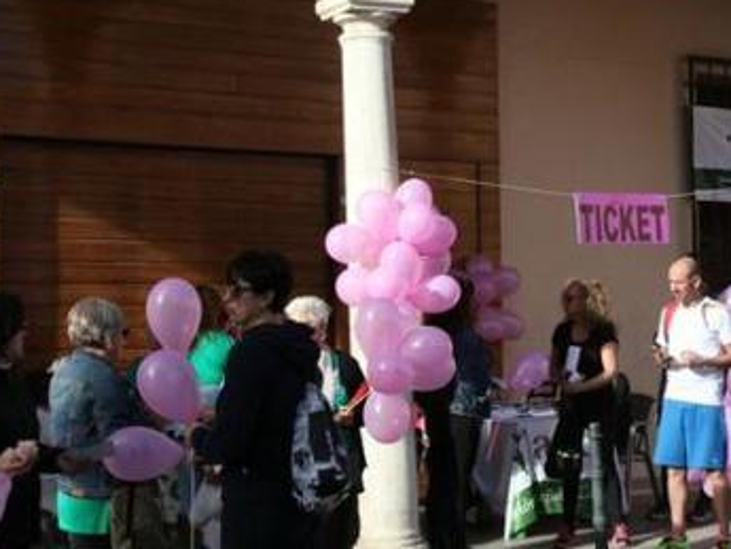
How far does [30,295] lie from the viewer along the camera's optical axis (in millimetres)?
10054

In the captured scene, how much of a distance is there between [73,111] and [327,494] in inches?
230

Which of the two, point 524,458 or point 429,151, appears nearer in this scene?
point 524,458

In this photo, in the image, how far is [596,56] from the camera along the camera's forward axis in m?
12.4

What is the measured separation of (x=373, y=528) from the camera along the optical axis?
8.18 meters

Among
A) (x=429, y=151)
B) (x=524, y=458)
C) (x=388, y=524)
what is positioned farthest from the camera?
(x=429, y=151)

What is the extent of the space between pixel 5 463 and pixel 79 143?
5709mm

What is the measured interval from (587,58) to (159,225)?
4024 millimetres

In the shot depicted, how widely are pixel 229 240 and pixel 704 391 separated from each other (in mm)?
3781

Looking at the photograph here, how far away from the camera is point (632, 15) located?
12.6 metres

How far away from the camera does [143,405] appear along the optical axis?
6141 mm

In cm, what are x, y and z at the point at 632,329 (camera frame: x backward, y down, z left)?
(-1237, 46, -221)

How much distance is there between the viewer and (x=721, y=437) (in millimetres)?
8300

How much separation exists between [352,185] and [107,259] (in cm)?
260

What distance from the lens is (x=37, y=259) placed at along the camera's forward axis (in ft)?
33.0

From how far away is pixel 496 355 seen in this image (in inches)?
449

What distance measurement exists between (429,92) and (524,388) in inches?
103

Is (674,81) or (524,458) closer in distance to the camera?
(524,458)

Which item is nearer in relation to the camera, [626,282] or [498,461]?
[498,461]

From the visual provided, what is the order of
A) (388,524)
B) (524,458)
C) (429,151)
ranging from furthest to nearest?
(429,151)
(524,458)
(388,524)

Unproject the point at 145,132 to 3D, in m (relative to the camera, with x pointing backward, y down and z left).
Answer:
(-10.34, -0.95, 1.46)

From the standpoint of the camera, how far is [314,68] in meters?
11.0

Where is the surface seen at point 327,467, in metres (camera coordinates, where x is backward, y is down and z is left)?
(-4.83, 0.61, 0.12)
